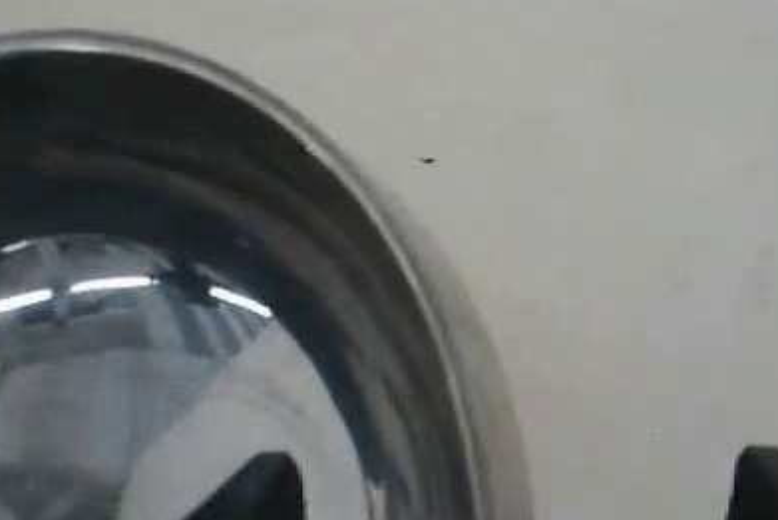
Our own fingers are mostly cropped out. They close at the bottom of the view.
the dimpled steel bowl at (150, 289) along-axis offset from fingertips: 7.1 centimeters
left/right shift for the dimpled steel bowl: 6.8 centimeters to the left
hand-cam up/down offset from the gripper's centerline to the dimpled steel bowl: 0.1 centimeters up
